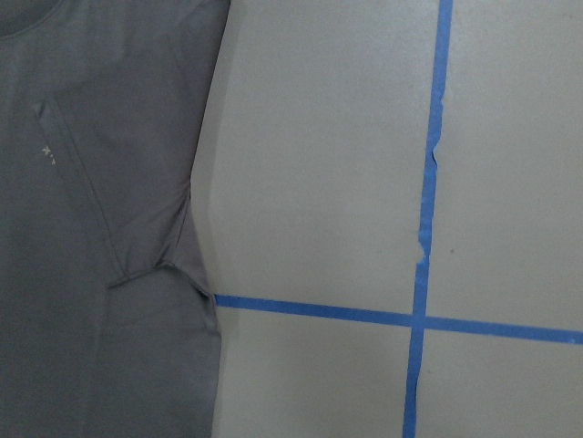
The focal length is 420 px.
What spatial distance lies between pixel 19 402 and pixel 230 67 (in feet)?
1.115

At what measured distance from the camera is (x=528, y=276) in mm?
317

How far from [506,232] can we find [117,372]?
33.2cm

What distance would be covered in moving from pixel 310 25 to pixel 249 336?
0.258 m

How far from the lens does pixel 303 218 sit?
1.114 feet

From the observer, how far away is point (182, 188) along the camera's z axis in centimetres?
35.1

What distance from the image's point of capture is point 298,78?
34.3cm

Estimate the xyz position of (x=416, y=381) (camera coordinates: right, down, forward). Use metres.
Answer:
(0.096, 0.127, 0.325)

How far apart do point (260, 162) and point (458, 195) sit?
15.8cm

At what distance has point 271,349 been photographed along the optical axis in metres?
0.340

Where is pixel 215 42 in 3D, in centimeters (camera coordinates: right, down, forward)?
(-6.5, -14.7, 35.3)

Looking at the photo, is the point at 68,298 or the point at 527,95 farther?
the point at 68,298

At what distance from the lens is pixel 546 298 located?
315mm

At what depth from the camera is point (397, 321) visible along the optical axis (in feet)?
1.076

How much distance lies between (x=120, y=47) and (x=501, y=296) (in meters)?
0.373

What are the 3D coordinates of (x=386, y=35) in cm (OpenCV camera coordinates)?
(7.5, -14.5, 33.5)

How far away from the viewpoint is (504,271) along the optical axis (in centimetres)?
31.9

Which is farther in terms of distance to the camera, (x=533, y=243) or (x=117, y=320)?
(x=117, y=320)

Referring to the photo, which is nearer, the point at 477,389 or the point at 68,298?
the point at 477,389

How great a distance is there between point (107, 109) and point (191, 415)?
26.7cm

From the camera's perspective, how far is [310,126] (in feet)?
1.119
